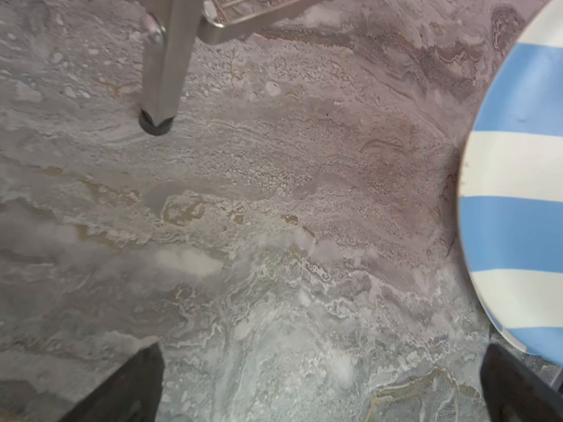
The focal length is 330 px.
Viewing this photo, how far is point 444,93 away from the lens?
0.30 m

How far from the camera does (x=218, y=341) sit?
183 millimetres

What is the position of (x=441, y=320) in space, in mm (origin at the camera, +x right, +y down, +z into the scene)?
(126, 80, 253)

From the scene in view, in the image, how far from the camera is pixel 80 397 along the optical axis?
157 millimetres

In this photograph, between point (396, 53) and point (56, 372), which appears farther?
point (396, 53)

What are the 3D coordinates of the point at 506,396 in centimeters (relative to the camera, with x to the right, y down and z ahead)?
(5.8, 4.5, 8.3)

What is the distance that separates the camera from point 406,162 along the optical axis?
0.26m

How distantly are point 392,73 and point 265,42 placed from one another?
0.12 m

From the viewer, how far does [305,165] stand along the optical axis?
22.0cm

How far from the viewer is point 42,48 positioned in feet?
0.54

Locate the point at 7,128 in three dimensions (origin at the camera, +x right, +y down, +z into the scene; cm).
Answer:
(-11.8, -3.5, 15.7)

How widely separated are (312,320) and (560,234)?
0.14 meters

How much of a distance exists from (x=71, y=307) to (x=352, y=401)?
6.32 inches

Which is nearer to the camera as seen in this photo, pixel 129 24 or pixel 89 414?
pixel 89 414

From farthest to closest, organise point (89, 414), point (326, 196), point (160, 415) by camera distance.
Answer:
point (326, 196) > point (160, 415) > point (89, 414)

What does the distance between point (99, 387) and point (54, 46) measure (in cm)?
15.6

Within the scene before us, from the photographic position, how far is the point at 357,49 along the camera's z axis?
256mm

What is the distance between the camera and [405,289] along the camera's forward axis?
0.24 metres

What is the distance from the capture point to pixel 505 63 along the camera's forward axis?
0.385 feet

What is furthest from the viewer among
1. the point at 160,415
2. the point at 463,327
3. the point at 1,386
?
the point at 463,327

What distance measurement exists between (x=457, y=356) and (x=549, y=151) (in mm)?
186

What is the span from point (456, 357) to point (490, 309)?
0.12 metres

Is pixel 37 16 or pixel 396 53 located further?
pixel 396 53
